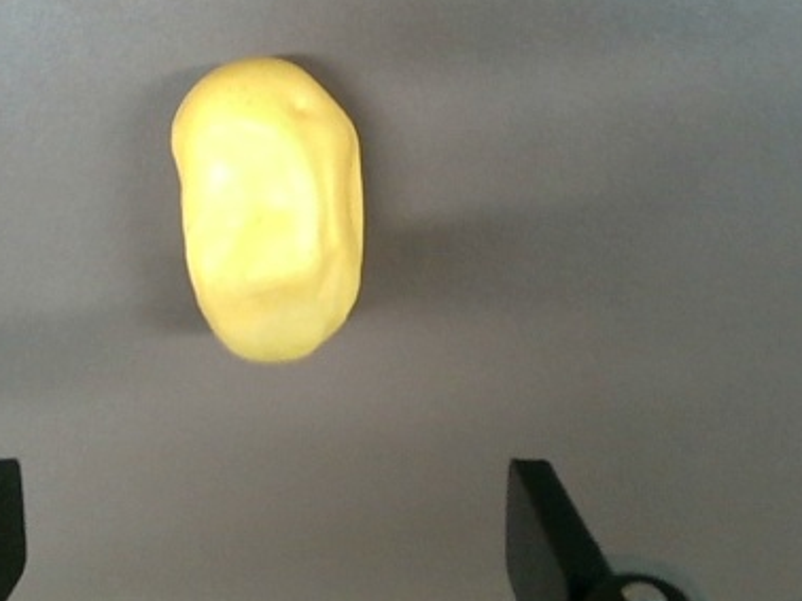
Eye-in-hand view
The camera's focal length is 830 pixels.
- Could you tell me the width of the potato at (266, 209) (mm)? Roughly is fine. Digits only.
= 53
- The potato at (266, 209): how long (mm)? Roughly is fine. Digits only.
= 87
- Quick one: depth of the potato at (266, 209) (mm)? Roughly is fine. Digits only.
= 227
